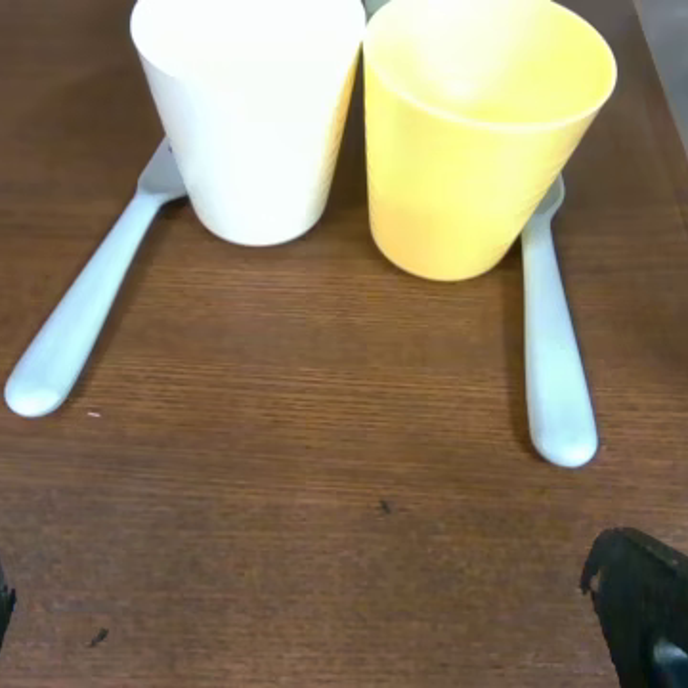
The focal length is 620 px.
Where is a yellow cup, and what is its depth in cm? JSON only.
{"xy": [490, 69], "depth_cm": 22.3}
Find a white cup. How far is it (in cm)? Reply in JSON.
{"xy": [260, 182], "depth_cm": 22.0}
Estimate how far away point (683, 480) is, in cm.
20.3
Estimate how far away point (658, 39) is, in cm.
33.5
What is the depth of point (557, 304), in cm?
23.3
